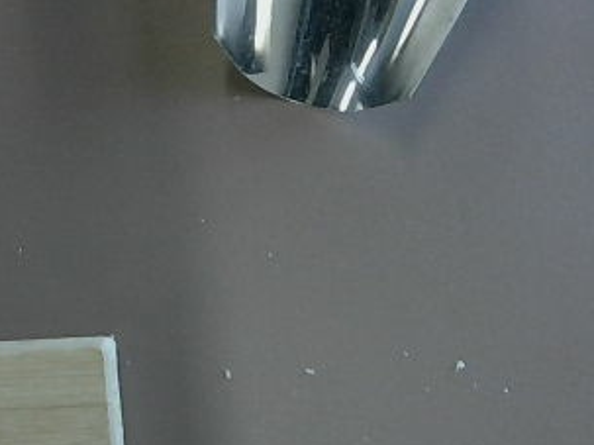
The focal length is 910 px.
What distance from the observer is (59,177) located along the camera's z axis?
32.0cm

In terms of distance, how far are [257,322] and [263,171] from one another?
0.054 meters

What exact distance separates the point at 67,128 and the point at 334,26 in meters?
0.102

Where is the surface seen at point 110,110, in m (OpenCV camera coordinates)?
(-0.066, -0.040, 0.318)

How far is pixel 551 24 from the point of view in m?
0.316

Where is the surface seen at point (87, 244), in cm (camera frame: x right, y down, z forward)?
(-7.6, 0.8, 32.3)

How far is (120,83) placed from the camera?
317 millimetres

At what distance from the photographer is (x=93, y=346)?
12.31 inches

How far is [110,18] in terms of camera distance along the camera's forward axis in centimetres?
31.4

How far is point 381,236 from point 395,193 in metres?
0.016

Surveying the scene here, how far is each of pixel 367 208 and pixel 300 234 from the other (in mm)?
25

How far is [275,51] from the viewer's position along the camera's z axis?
30.1 cm

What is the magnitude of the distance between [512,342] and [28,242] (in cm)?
17.5

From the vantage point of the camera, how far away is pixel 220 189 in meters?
0.321

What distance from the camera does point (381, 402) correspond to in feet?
1.082

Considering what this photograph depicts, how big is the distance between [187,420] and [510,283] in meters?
0.124

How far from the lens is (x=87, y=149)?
0.319 meters

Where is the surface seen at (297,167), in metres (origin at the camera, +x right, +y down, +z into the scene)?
(0.000, -0.019, 0.321)
